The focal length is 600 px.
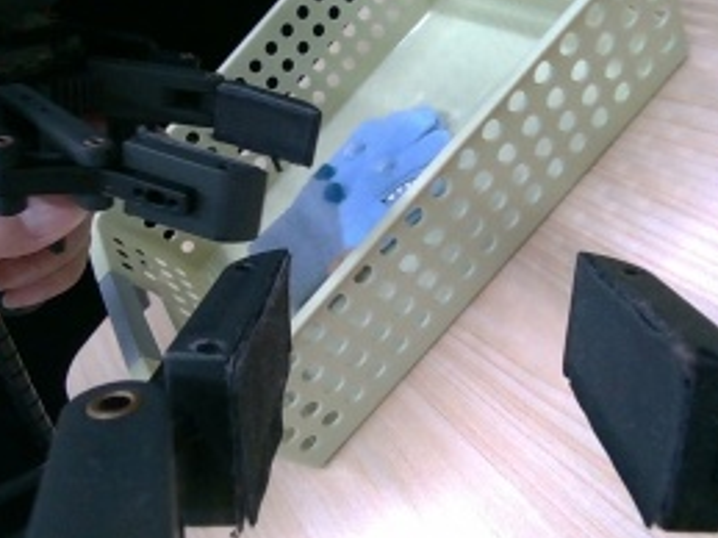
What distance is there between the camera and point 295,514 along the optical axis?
0.29m

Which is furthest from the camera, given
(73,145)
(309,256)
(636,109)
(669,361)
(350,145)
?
(350,145)

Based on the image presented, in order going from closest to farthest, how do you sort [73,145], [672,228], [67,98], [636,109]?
[73,145]
[67,98]
[672,228]
[636,109]

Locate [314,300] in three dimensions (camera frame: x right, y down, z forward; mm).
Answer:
(-16, 12, 225)

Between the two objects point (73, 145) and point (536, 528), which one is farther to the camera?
point (536, 528)

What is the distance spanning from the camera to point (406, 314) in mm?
261

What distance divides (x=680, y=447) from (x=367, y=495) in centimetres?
21.8

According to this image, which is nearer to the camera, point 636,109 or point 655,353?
point 655,353

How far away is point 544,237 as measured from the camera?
278 mm

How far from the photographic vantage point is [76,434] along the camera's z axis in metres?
0.06

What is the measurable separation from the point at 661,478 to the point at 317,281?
0.25 metres

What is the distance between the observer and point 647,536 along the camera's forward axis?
0.20 meters

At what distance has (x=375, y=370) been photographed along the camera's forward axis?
0.27 metres

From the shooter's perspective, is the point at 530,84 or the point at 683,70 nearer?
the point at 530,84

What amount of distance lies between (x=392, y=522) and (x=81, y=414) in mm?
217

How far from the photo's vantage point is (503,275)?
11.09 inches

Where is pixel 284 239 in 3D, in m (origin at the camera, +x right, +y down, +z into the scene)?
(-0.042, -0.017, 0.345)

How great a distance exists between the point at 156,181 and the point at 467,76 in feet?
0.79

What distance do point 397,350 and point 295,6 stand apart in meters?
0.23

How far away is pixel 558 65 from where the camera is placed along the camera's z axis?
230 mm

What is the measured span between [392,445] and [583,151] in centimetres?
15.8

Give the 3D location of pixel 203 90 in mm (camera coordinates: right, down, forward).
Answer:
(-59, -68, 228)

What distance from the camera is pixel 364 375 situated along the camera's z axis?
269 mm
